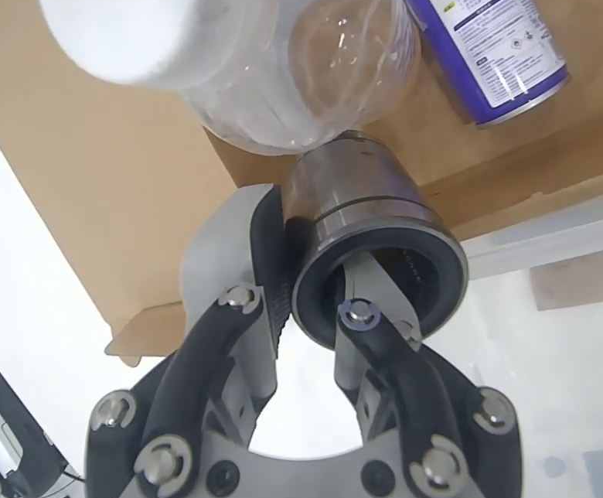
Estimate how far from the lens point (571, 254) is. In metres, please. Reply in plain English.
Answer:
Seen from the camera, point (571, 254) lies at a depth of 0.120 m.
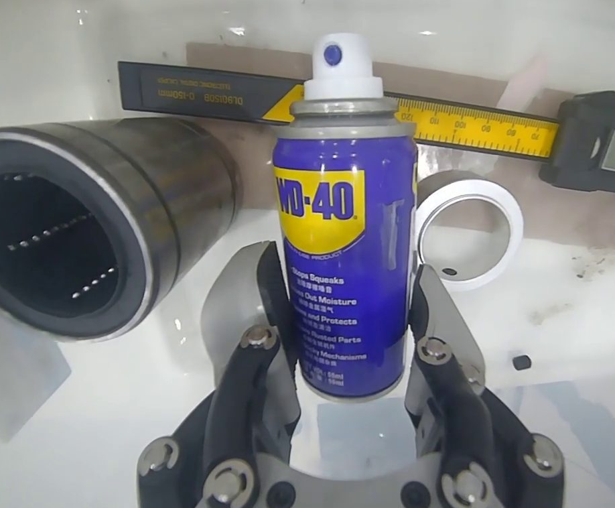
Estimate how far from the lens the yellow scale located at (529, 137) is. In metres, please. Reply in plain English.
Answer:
Seen from the camera, the yellow scale located at (529, 137) lies at a depth of 0.110 m.
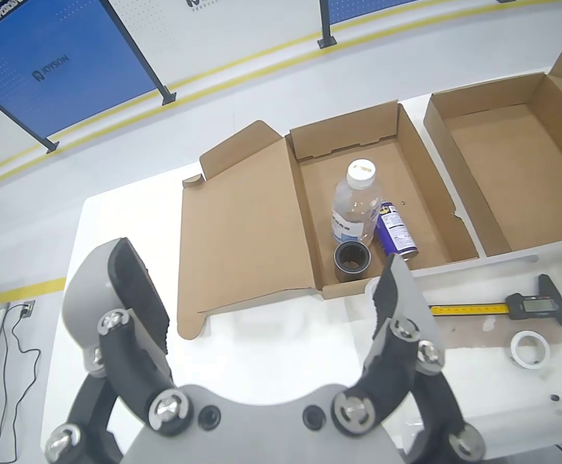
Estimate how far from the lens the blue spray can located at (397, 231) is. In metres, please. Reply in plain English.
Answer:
Seen from the camera, the blue spray can located at (397, 231) lies at a depth of 0.388 m.
